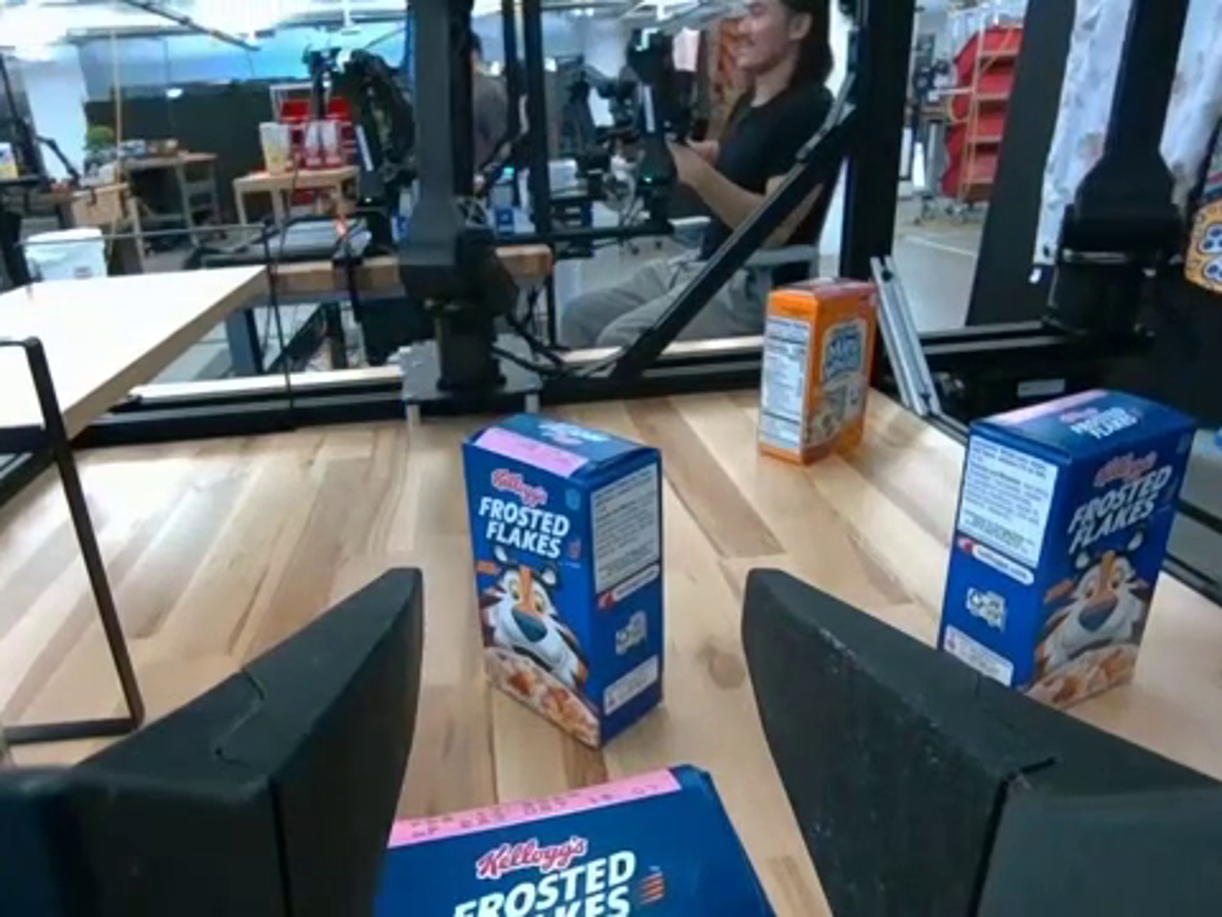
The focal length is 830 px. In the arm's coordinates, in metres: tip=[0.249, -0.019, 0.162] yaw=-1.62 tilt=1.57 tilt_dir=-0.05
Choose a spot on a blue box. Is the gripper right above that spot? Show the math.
Blue box: at (619, 849)
Going straight down, the gripper lands: below the image
Error right in the image ~ 0.002 m
Error up in the image ~ 0.011 m
Image right, in the arm's axes = (cos(yaw), sin(yaw)) = (cos(-1.62), sin(-1.62)) = (-0.049, -0.999)
Image up, in the arm's axes = (-sin(yaw), cos(yaw)) = (0.999, -0.049)
Move = error right * image right + error up * image up = 0.002 * (-0.049, -0.999) + 0.011 * (0.999, -0.049) = (0.011, -0.003) m
Target = tip + move = (0.249, -0.019) + (0.011, -0.003) = (0.260, -0.022) m
Length of the move = sqrt(0.011**2 + (-0.003)**2) = 0.011 m
Lined up (within 0.02 m)? 0.011 < 0.02, so yes
